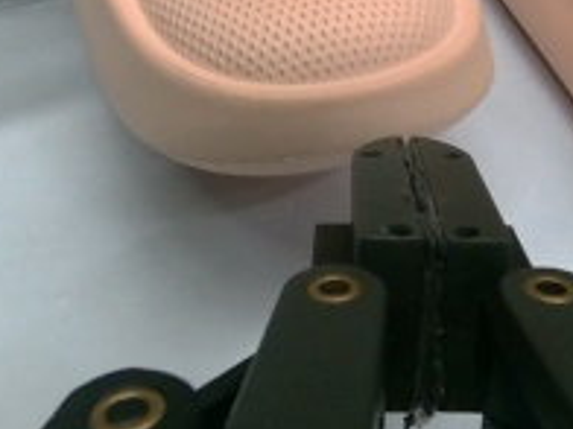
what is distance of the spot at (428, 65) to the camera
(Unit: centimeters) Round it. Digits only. 12
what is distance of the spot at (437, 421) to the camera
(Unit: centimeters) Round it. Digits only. 13
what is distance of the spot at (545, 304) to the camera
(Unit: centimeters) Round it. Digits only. 7
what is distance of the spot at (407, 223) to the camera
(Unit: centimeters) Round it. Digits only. 8
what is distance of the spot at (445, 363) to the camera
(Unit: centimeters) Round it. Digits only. 8
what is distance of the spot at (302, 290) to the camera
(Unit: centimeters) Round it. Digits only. 8
